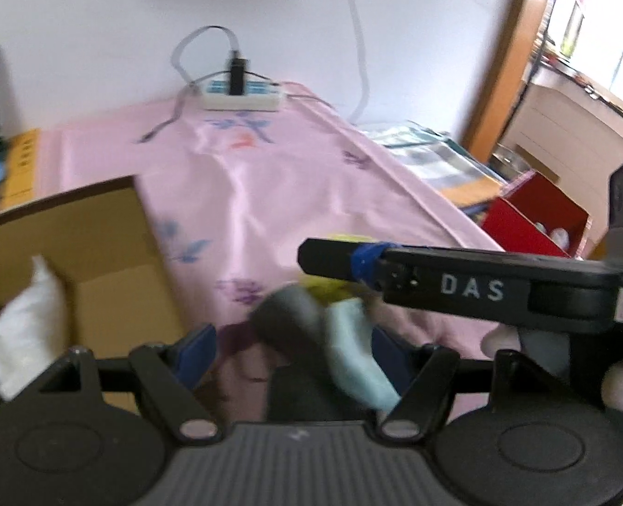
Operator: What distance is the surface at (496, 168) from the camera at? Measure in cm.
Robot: 172 centimetres or so.
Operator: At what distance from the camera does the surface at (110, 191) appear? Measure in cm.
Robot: Its depth is about 25 centimetres.
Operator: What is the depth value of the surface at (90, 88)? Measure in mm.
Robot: Somewhere near 487 millimetres.
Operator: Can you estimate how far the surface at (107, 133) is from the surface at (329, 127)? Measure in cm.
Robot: Just about 40 centimetres.
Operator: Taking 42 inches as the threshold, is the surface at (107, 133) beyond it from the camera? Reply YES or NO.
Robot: NO
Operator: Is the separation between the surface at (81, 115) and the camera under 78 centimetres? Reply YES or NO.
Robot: YES
